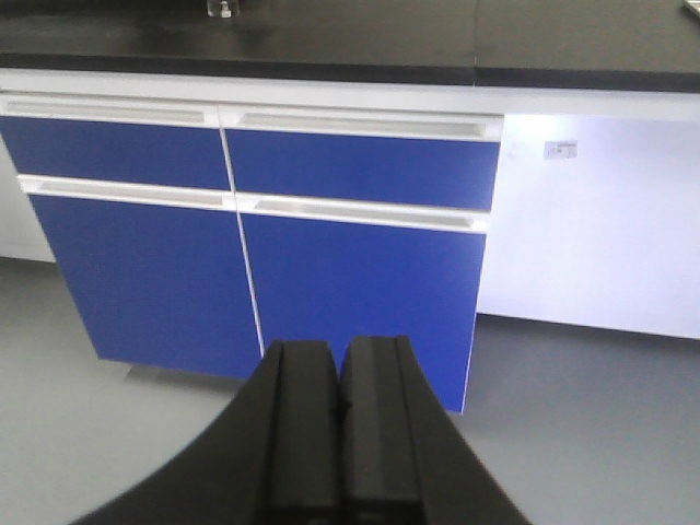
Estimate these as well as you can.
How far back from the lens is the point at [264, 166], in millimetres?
807
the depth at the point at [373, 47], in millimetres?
717
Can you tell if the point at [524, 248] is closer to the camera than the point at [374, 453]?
no
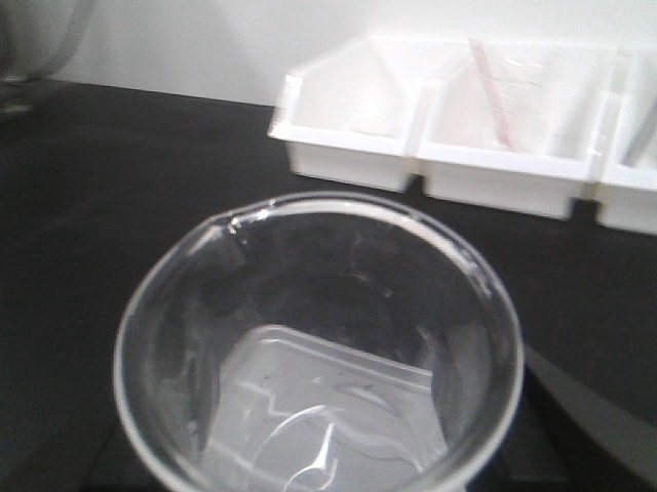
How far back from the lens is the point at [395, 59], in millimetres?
666
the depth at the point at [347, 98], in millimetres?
636
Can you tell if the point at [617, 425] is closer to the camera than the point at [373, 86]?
yes
